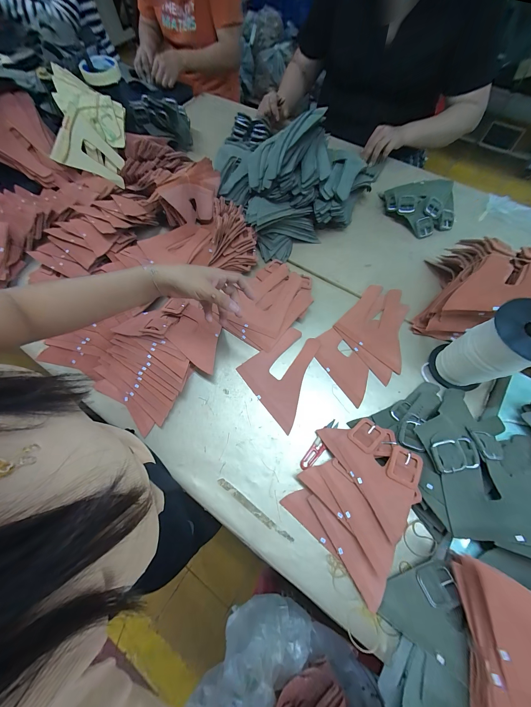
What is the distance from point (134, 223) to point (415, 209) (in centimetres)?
70.8

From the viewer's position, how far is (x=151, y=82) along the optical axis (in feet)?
2.694

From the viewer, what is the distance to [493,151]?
5.819 feet

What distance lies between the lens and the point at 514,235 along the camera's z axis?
1.986ft

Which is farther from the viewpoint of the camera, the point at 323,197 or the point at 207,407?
the point at 323,197

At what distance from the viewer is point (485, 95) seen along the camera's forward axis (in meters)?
0.642

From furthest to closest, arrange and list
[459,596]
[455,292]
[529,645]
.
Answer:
1. [455,292]
2. [459,596]
3. [529,645]

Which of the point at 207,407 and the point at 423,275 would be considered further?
the point at 423,275

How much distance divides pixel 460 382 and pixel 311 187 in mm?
507

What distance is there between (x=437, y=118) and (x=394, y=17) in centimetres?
27.9

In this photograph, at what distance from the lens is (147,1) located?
2.715 ft

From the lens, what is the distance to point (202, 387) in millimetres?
481

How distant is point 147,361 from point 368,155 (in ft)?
2.799

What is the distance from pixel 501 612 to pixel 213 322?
0.575 metres

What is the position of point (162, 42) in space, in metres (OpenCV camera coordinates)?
(-0.388, -1.175, 0.909)

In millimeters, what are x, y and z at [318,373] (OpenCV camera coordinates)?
(107, 41, 488)

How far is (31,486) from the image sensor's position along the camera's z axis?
168 mm

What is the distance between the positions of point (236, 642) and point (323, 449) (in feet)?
1.154

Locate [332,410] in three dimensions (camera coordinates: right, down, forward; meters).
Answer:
(0.127, 0.108, 0.457)

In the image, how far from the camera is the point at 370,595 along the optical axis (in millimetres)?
344

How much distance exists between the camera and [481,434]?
39.2 cm

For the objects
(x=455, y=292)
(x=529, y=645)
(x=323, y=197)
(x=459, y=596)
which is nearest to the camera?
(x=529, y=645)

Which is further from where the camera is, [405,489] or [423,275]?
[423,275]
